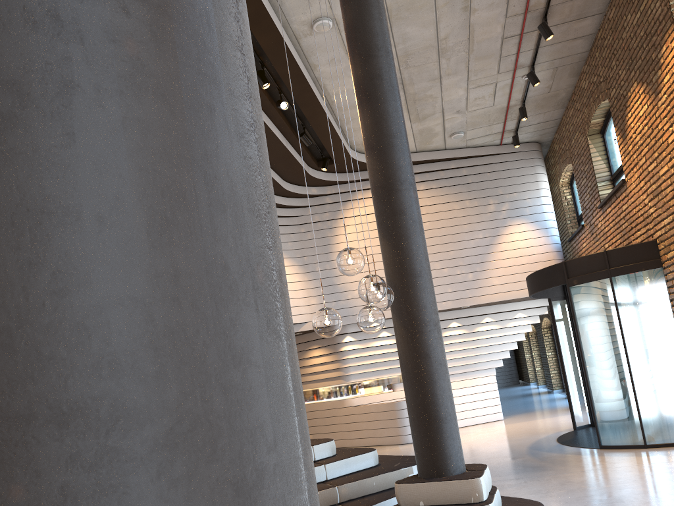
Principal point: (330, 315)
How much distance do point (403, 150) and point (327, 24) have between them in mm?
3737

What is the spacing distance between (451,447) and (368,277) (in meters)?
1.84

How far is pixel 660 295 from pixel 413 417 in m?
5.20

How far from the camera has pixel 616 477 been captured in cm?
654

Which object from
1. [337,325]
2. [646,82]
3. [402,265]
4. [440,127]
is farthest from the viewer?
[440,127]

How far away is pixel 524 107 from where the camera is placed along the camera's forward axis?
10.8 meters

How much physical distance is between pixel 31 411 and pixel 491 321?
13.9 metres

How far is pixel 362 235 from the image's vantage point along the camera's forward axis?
1277cm

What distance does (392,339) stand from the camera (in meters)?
13.1

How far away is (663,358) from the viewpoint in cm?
783

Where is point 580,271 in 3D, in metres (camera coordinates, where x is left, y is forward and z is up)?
(-3.65, 8.47, 0.65)

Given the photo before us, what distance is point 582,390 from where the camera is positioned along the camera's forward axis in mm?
10764

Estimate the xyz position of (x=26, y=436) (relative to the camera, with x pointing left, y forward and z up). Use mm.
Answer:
(118, 225, -47)

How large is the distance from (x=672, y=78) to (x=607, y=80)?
236cm

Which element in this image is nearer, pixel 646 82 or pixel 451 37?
pixel 646 82

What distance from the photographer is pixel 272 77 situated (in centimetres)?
855

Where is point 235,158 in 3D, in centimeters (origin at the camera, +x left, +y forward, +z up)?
(5, 33, 9)

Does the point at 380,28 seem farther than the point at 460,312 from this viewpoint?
No

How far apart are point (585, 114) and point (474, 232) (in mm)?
3341

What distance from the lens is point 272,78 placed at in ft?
28.0

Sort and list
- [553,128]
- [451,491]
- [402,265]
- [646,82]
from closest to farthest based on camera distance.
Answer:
1. [451,491]
2. [402,265]
3. [646,82]
4. [553,128]

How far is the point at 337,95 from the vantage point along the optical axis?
31.3ft

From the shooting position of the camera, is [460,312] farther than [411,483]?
Yes
